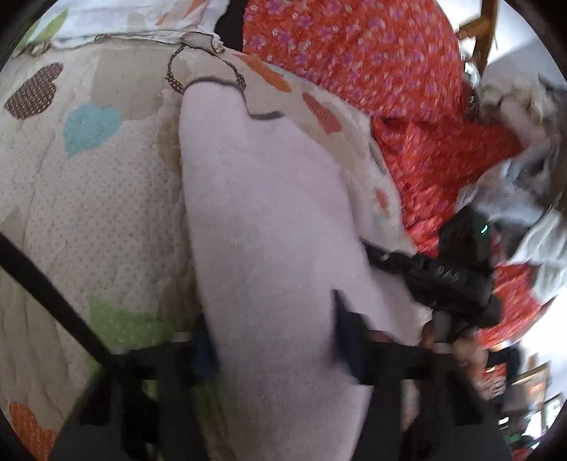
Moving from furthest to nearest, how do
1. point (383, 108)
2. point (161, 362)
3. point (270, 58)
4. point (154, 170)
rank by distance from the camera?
point (383, 108) → point (270, 58) → point (154, 170) → point (161, 362)

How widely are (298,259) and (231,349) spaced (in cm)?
5.8

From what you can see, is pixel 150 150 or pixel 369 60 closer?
pixel 150 150

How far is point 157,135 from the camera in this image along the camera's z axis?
0.128m

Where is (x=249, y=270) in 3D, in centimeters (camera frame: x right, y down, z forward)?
(-1.4, 1.4, 10.0)

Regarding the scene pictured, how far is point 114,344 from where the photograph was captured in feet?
0.254

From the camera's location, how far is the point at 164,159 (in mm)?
127

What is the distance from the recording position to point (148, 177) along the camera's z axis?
0.118m

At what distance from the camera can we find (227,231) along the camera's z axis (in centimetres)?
10.3

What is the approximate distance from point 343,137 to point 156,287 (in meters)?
0.345

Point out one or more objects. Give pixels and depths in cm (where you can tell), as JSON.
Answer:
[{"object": "heart-print quilt", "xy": [107, 183], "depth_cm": 10.0}, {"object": "red floral cloth", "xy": [354, 63], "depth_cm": 34.1}, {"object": "dark dotted cord", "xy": [173, 83]}]

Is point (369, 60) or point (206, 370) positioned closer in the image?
point (206, 370)

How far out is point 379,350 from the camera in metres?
0.070

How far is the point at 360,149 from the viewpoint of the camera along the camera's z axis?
365mm

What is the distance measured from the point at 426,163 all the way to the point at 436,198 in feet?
0.351

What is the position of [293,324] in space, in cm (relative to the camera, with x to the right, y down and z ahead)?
(0.7, 4.0, 9.9)

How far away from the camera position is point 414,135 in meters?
0.467

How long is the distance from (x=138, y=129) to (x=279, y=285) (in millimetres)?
145
